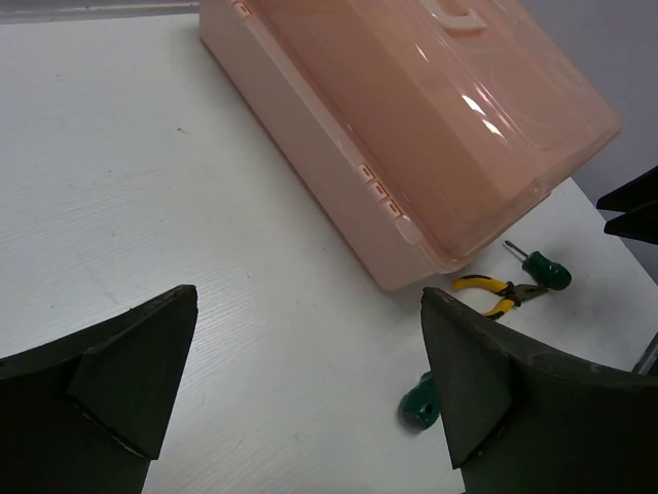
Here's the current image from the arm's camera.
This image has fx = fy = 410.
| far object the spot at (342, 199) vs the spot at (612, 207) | The spot at (612, 207). |
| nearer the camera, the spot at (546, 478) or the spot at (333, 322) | The spot at (546, 478). |
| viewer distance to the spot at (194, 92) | 460 mm. |
